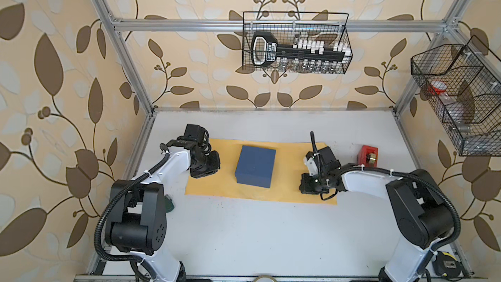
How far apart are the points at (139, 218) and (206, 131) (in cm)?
36.1
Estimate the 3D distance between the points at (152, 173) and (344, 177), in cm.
47.2
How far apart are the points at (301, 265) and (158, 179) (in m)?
0.534
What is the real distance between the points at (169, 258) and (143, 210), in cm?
21.2
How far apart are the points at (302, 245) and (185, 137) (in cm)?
50.6
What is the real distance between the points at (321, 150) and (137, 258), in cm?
55.3
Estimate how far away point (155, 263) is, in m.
0.548
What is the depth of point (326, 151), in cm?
79.6
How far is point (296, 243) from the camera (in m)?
0.845
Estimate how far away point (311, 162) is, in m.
0.818
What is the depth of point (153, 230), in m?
0.471
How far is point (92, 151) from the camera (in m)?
0.861
